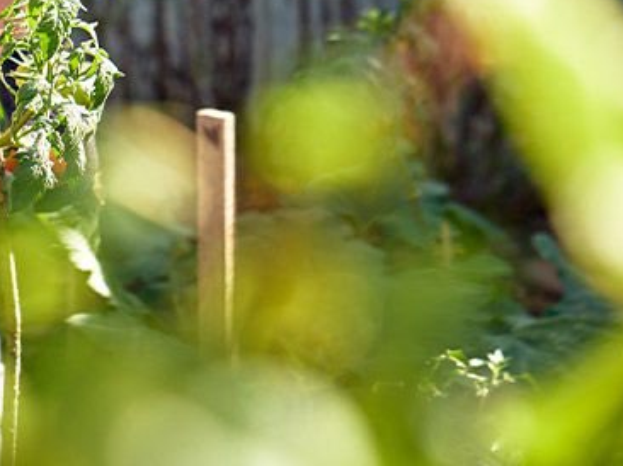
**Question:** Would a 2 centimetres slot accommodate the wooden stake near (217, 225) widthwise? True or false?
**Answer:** False.

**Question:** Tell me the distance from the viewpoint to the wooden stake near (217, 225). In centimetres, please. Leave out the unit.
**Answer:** 247.5

